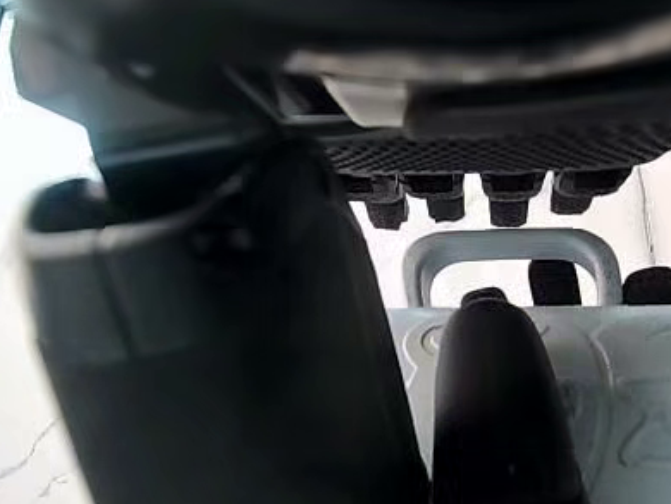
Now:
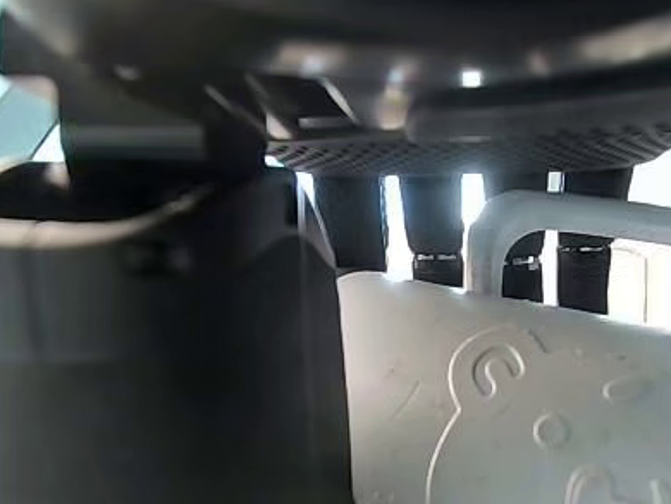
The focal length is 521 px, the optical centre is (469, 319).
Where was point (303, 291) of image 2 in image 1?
on the gripper
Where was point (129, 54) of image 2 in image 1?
on the gripper
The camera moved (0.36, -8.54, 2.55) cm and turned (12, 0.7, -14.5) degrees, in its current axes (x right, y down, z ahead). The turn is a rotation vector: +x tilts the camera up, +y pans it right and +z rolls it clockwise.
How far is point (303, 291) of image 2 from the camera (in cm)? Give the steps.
Match in image 1: it moves with the camera, so can't triangulate
Estimated depth: about 6.1 cm
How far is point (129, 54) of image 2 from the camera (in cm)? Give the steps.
Match in image 1: it moves with the camera, so can't triangulate
Estimated depth: about 4.8 cm
